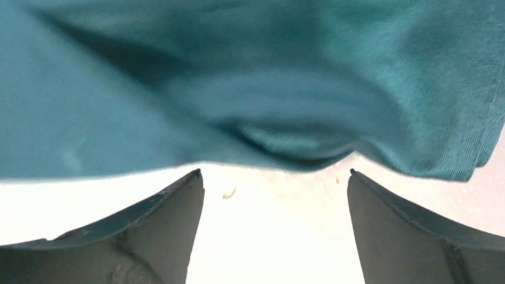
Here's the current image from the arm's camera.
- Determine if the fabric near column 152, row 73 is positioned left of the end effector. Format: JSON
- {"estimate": true}
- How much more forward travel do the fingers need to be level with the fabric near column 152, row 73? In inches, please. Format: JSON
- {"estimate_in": 1.4}
